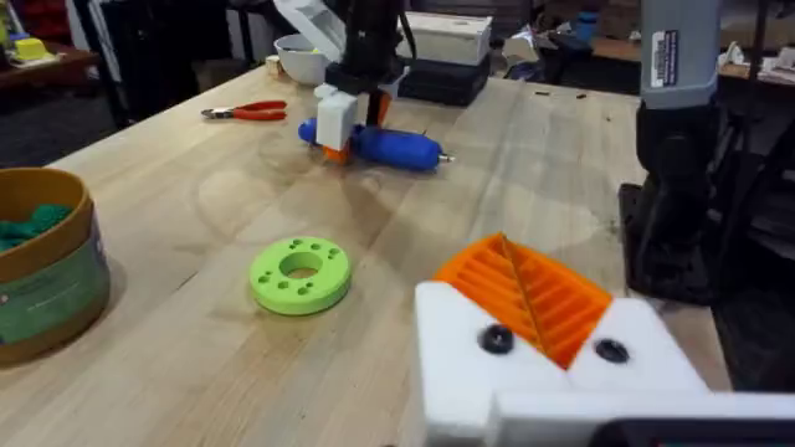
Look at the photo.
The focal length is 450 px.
How wide is the green disc, so I know how far to open the claw (millimeters)? No need to be exact. Say it as you would aloud.
Answer:
eighty-five millimetres
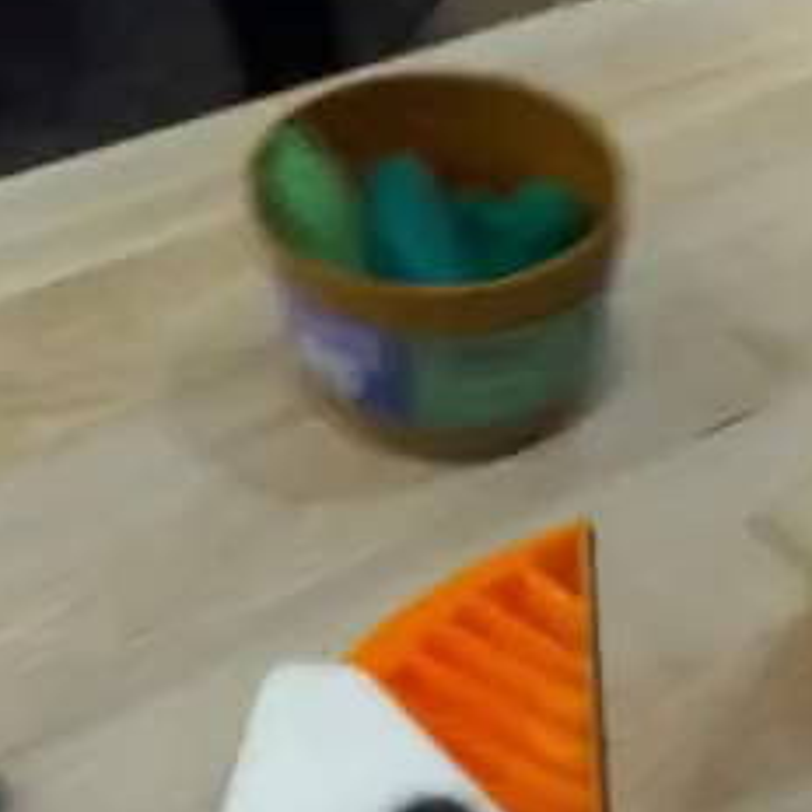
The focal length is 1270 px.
How wide is the bucket seen at (449,362), so I know how far to open the claw (millimeters)? No need to be exact. Say it as you would aloud.
Answer:
one hundred eighteen millimetres
